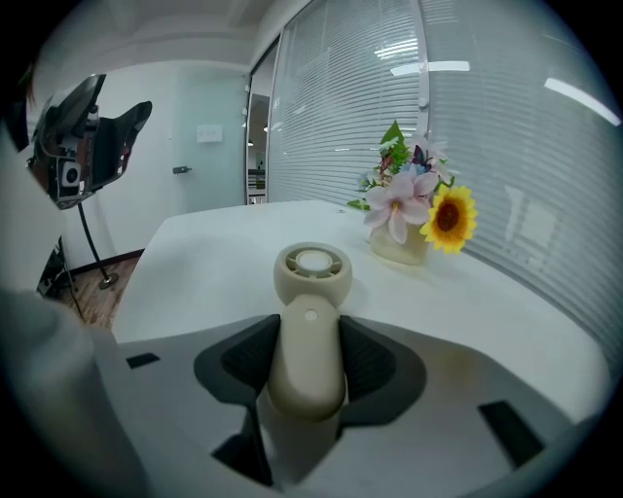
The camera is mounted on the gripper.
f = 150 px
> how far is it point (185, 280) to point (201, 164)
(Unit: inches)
75.4
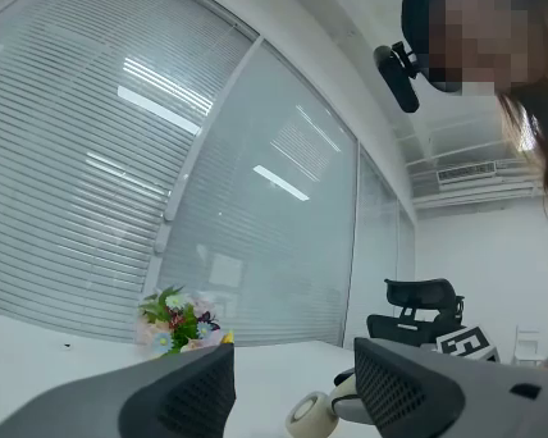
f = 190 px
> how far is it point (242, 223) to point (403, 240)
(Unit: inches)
94.7
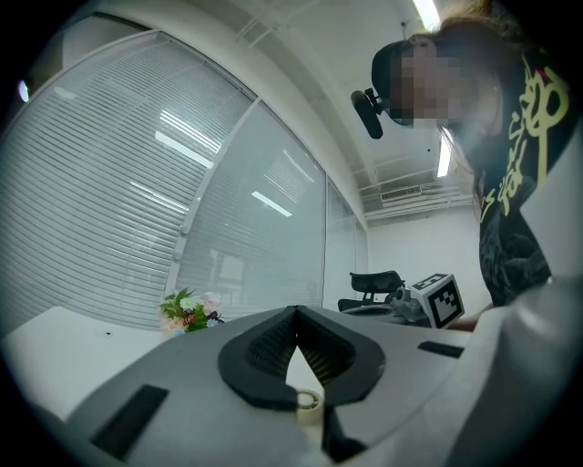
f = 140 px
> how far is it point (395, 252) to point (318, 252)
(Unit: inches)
107.2
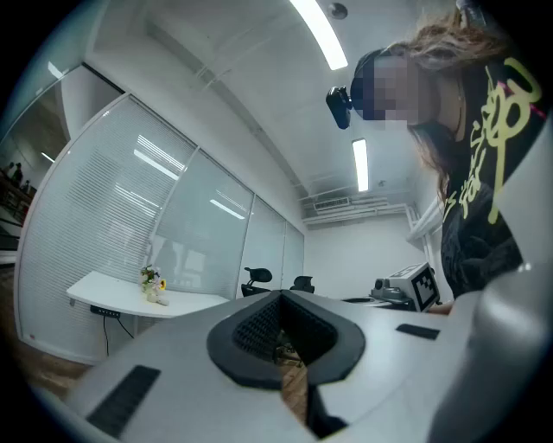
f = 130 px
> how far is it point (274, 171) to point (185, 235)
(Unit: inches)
90.8
